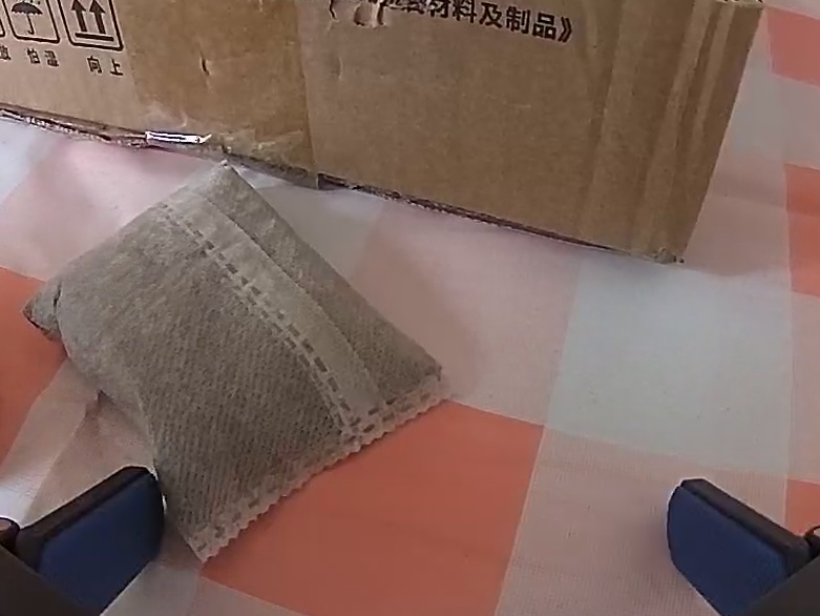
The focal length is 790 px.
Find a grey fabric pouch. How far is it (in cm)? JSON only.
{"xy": [254, 370], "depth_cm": 15.9}
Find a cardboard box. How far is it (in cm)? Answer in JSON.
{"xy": [435, 62], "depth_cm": 16.7}
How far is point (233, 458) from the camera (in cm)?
15.1
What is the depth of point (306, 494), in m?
0.15
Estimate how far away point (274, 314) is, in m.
0.17
